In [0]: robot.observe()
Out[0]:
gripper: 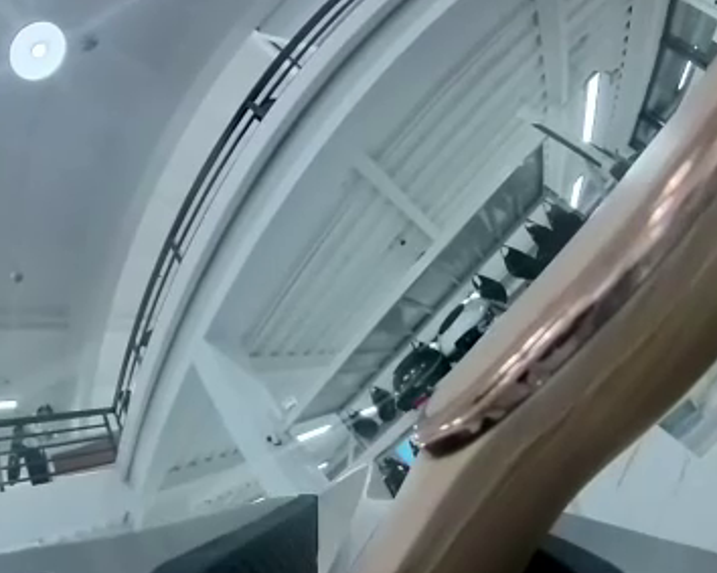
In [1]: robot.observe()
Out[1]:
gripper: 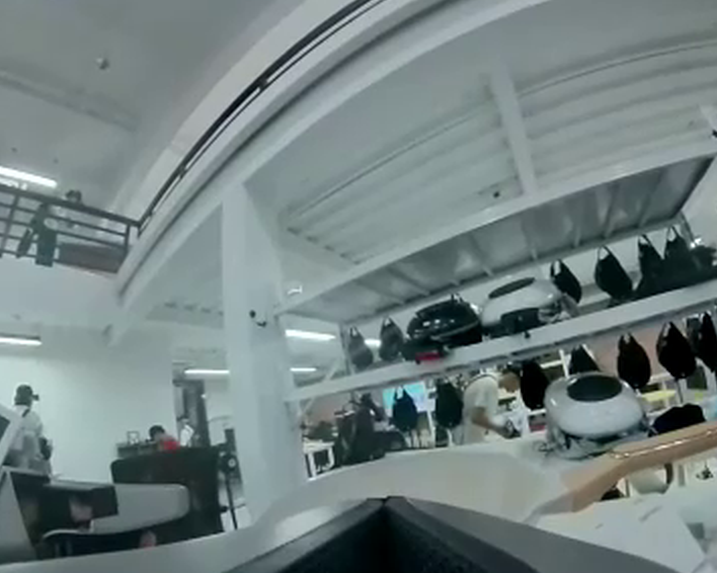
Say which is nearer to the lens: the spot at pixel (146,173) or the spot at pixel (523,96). spot at pixel (523,96)
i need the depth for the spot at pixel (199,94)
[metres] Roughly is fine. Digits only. 3.2
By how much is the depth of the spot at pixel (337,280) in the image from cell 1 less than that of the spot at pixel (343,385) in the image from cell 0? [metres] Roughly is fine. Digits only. 0.4
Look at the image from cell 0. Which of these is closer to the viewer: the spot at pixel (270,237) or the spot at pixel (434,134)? spot at pixel (270,237)
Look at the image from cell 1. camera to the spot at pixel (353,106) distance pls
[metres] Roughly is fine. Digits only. 1.4
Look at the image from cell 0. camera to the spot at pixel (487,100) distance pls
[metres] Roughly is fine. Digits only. 2.4
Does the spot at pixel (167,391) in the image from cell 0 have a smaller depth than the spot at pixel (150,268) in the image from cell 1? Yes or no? Yes.
